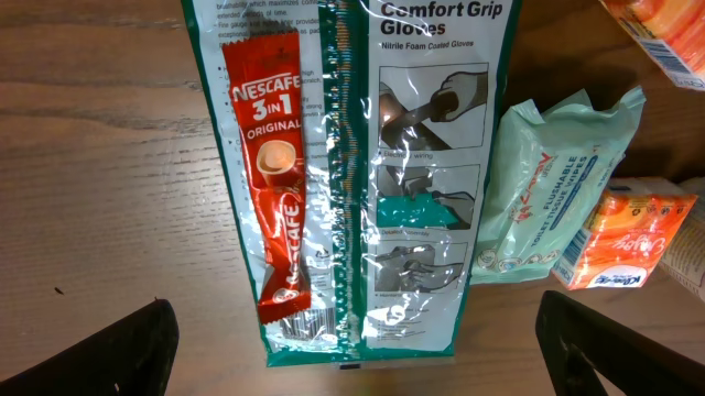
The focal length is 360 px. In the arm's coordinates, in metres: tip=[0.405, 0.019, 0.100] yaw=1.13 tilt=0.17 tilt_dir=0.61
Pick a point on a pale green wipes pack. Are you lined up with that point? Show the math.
Pale green wipes pack: pixel (548, 187)
Going straight down, the gripper lands at: (322, 172)
Offset right in the picture ≈ 0.113 m
Offset up in the picture ≈ -0.008 m
Picture right, in the arm's axes = (cos(yaw), sin(yaw)) = (cos(1.13), sin(1.13)) = (0.427, 0.904)
Picture up, in the arm's axes = (-sin(yaw), cos(yaw)) = (-0.904, 0.427)
Move = offset right × picture right + offset up × picture up = 0.113 × (0.427, 0.904) + (-0.008) × (-0.904, 0.427) = (0.055, 0.099) m
Target = tip + move = (0.405, 0.019) + (0.055, 0.099) = (0.460, 0.118) m
Length of the move = √(0.055² + 0.099²) = 0.113 m
Lined up (within 0.02 m)? 0.113 ≥ 0.02, so no
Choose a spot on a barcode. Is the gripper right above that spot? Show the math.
Barcode: pixel (305, 323)
Going straight down, the gripper lands at: (322, 172)
Offset right in the picture ≈ -0.015 m
Offset up in the picture ≈ -0.110 m
Picture right, in the arm's axes = (cos(yaw), sin(yaw)) = (cos(1.13), sin(1.13)) = (0.427, 0.904)
Picture up, in the arm's axes = (-sin(yaw), cos(yaw)) = (-0.904, 0.427)
Move = offset right × picture right + offset up × picture up = -0.015 × (0.427, 0.904) + (-0.110) × (-0.904, 0.427) = (0.093, -0.061) m
Target = tip + move = (0.405, 0.019) + (0.093, -0.061) = (0.498, -0.042) m
Length of the move = √(0.093² + (-0.061)²) = 0.111 m
Lined up (within 0.02 m)? 0.111 ≥ 0.02, so no
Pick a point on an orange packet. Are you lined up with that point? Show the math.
Orange packet: pixel (625, 235)
Going straight down, the gripper lands at: (322, 172)
Offset right in the picture ≈ 0.176 m
Offset up in the picture ≈ -0.045 m
Picture right, in the arm's axes = (cos(yaw), sin(yaw)) = (cos(1.13), sin(1.13)) = (0.427, 0.904)
Picture up, in the arm's axes = (-sin(yaw), cos(yaw)) = (-0.904, 0.427)
Move = offset right × picture right + offset up × picture up = 0.176 × (0.427, 0.904) + (-0.045) × (-0.904, 0.427) = (0.116, 0.140) m
Target = tip + move = (0.405, 0.019) + (0.116, 0.140) = (0.521, 0.159) m
Length of the move = √(0.116² + 0.140²) = 0.182 m
Lined up (within 0.02 m)? 0.182 ≥ 0.02, so no
